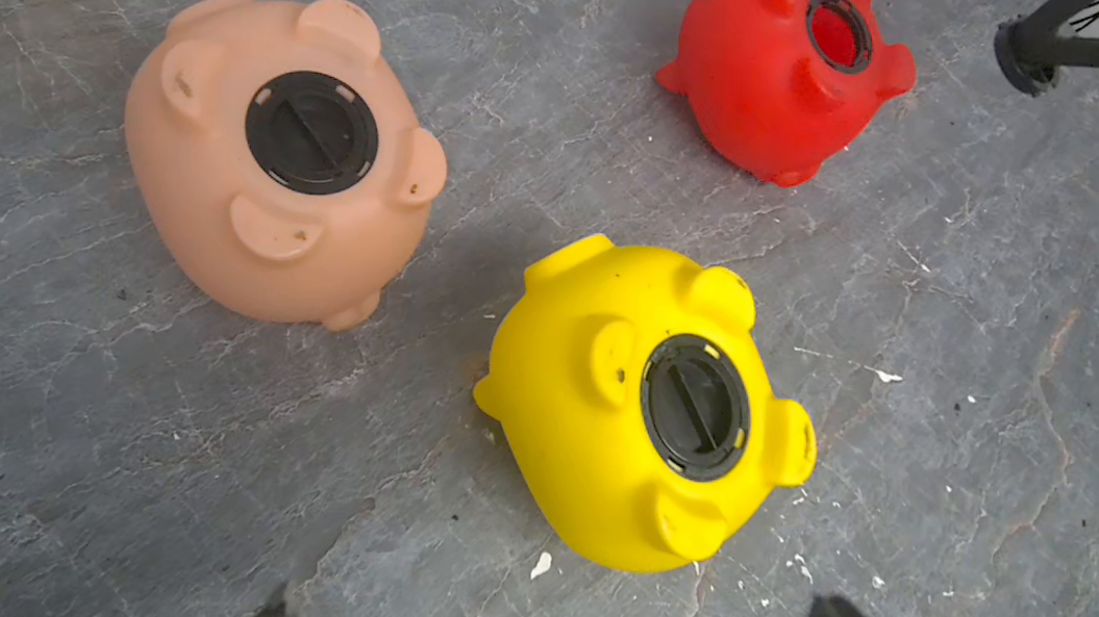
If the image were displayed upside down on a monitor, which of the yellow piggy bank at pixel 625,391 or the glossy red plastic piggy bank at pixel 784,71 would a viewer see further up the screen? The yellow piggy bank.
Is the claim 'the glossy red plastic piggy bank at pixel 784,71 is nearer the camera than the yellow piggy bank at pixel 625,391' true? No.
